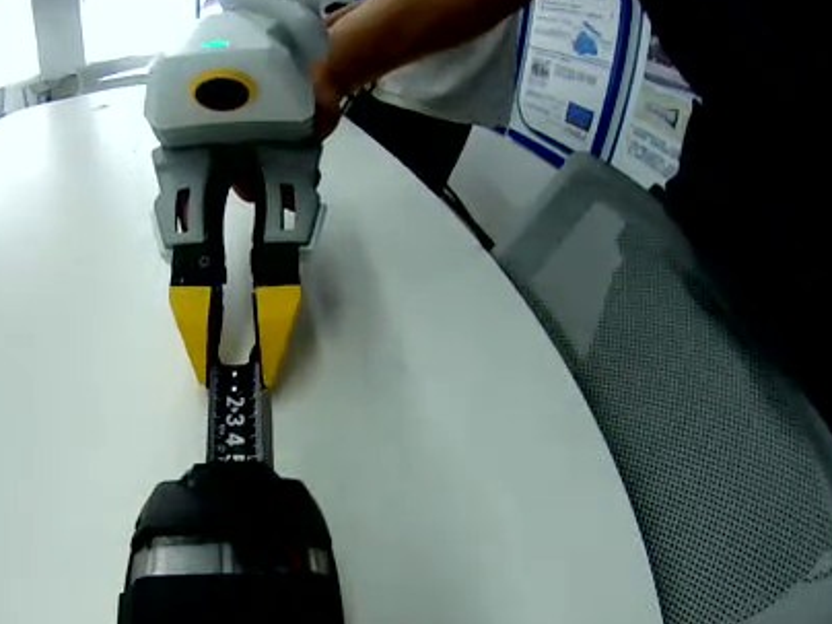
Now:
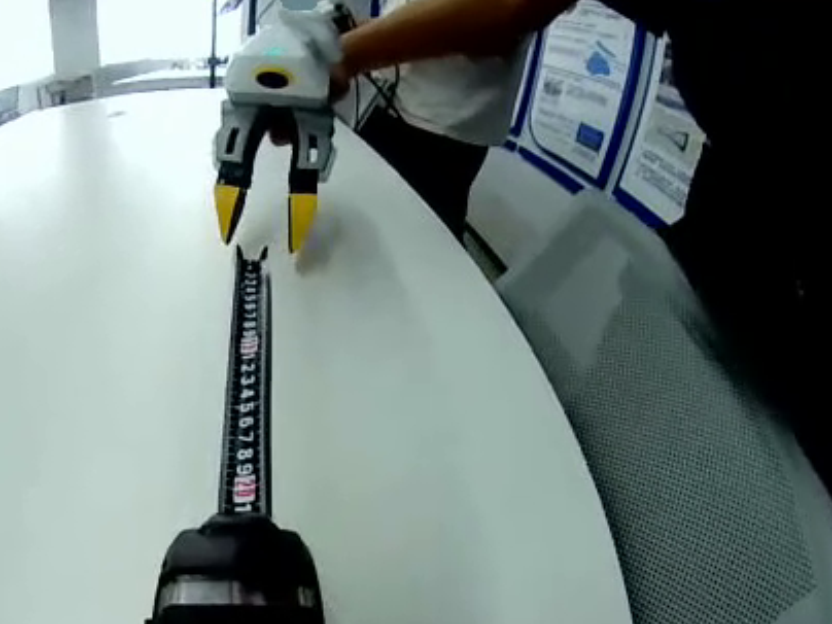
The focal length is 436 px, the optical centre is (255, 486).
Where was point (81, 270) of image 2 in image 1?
[65, 249]
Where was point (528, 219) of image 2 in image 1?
[520, 200]
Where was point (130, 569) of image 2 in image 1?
[114, 543]
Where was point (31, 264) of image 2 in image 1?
[15, 247]
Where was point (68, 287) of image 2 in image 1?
[52, 265]
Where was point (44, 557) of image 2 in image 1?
[22, 534]
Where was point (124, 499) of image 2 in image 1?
[107, 469]
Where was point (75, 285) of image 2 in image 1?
[59, 263]
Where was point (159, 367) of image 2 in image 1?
[145, 335]
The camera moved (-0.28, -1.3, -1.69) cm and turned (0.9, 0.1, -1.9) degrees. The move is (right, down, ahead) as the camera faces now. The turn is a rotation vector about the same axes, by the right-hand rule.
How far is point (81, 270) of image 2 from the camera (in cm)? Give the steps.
In image 1: (65, 249)
Lens distortion: too large to triangulate
Depth by eye ≈ 31.3 cm
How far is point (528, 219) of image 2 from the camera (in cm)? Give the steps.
In image 1: (520, 200)
Lens distortion: too large to triangulate
Depth by eye ≈ 156.8 cm
